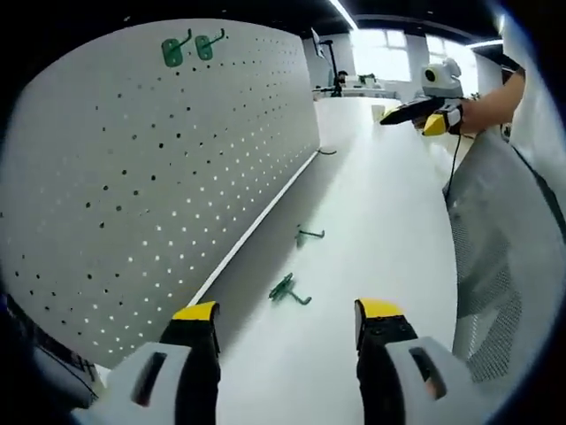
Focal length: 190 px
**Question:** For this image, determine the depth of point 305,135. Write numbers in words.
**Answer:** four hundred sixty-two millimetres

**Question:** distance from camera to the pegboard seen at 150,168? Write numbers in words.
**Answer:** one hundred fifty-eight millimetres

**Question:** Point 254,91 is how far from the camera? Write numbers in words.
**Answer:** two hundred sixty-four millimetres

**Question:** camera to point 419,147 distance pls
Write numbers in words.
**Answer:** four hundred seventy-seven millimetres

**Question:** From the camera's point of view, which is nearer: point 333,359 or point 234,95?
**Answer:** point 333,359

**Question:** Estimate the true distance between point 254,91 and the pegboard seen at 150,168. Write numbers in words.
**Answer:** two hundred twelve millimetres

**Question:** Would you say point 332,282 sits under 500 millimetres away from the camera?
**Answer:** yep

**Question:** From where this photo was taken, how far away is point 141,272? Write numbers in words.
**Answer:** one hundred sixty-one millimetres

